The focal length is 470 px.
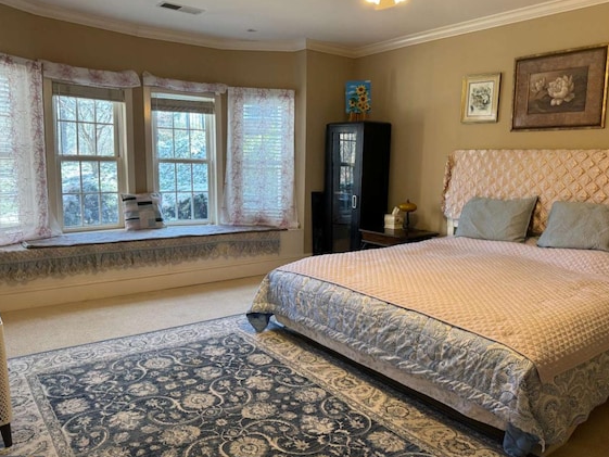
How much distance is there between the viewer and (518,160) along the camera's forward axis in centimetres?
406

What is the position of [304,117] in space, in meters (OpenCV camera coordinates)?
(0.00, -1.26, 5.38)

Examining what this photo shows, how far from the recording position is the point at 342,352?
2.91 metres

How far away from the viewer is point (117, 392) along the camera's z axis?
2648 millimetres

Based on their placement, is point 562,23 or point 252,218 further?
point 252,218

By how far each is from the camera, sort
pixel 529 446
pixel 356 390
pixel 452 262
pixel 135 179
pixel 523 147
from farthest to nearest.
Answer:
pixel 135 179 → pixel 523 147 → pixel 452 262 → pixel 356 390 → pixel 529 446

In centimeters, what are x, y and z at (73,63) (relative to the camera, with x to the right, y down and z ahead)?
(-219, -156, 450)

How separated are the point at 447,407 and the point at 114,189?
13.0 ft

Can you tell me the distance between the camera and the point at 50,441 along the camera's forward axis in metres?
2.19

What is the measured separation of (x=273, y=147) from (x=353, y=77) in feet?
4.29

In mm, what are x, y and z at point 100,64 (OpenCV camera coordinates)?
(-2001, -1609, 4653)

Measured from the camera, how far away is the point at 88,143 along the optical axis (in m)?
4.76

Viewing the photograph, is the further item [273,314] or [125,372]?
[273,314]

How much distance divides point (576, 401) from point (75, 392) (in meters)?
2.55

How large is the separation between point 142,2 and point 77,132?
4.80 feet

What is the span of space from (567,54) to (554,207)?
1.27m

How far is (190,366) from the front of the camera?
9.78ft

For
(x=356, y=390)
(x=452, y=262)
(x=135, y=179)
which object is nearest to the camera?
(x=356, y=390)

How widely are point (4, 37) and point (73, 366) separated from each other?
2883 millimetres

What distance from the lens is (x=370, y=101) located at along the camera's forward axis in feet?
17.4

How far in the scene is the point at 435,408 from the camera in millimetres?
2479

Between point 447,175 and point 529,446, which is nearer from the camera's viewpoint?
point 529,446

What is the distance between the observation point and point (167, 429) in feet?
7.52
